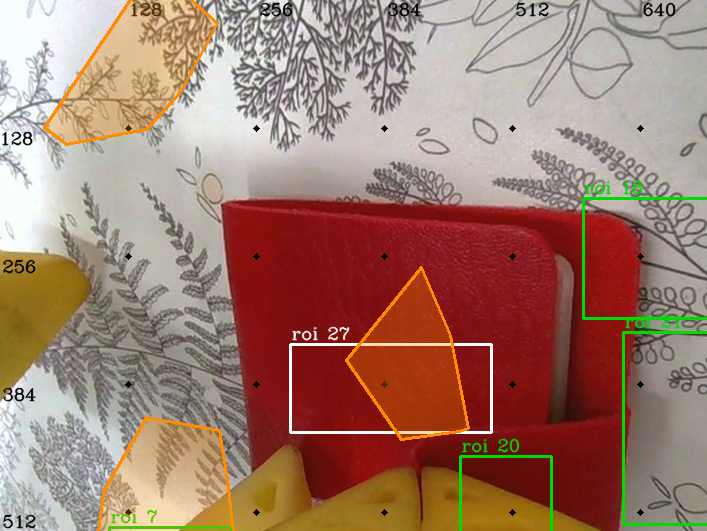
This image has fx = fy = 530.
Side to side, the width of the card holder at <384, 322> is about 47 mm.
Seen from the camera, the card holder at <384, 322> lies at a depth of 94 mm.
